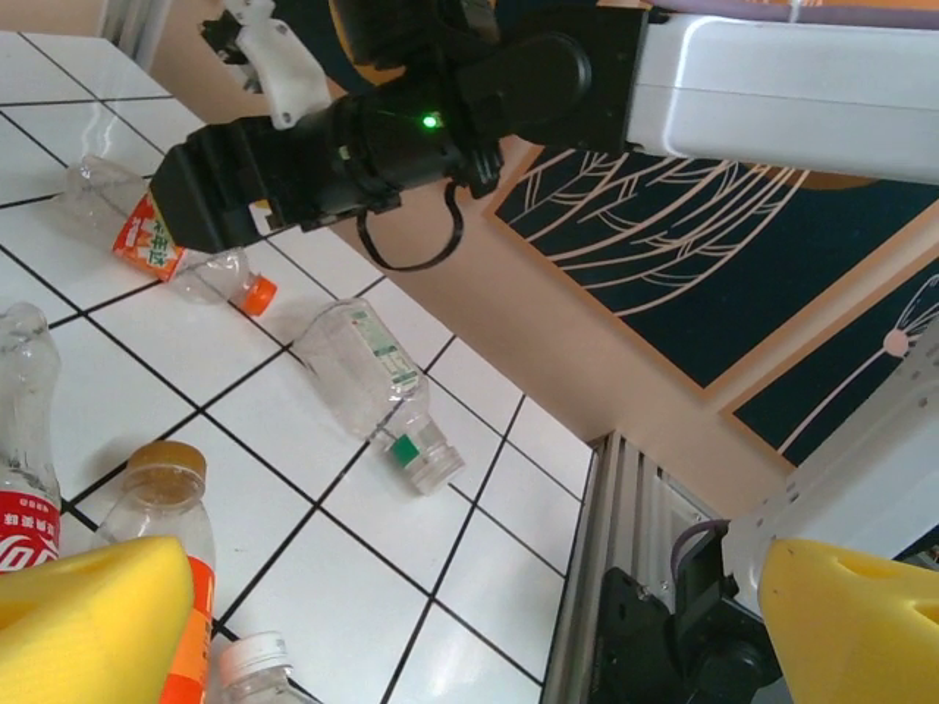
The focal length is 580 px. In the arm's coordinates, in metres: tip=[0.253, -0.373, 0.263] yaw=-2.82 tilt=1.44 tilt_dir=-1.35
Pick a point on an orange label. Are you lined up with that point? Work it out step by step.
Orange label: pixel (144, 242)
Spot straight below the gripper: below the image
Offset right in the image ≈ -0.137 m
Offset up in the image ≈ 0.317 m
Image right, in the arm's axes = (cos(yaw), sin(yaw)) = (cos(-2.82), sin(-2.82)) = (-0.949, -0.316)
Image up, in the arm's axes = (-sin(yaw), cos(yaw)) = (0.316, -0.949)
Move = offset right · image right + offset up · image up = -0.137 · (-0.949, -0.316) + 0.317 · (0.316, -0.949) = (0.230, -0.258) m
Goal = tip + move = (0.253, -0.373) + (0.230, -0.258) = (0.483, -0.631) m
Distance to move = √(0.230² + (-0.258)²) = 0.346 m
Lined up (within 0.02 m)? 0.346 ≥ 0.02, so no
